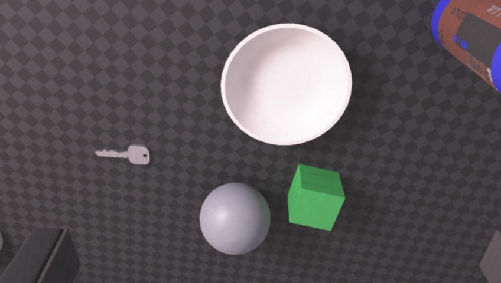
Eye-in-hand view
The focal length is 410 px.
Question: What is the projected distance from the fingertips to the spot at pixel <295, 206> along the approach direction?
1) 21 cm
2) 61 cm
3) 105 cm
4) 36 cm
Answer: 1

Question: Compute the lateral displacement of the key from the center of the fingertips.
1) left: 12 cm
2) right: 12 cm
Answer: 1

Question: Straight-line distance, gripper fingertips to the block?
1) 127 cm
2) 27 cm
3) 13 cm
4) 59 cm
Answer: 2

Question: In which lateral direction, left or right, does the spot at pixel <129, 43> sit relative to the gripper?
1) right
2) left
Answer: 2

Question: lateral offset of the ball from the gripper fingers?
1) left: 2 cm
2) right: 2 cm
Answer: 1

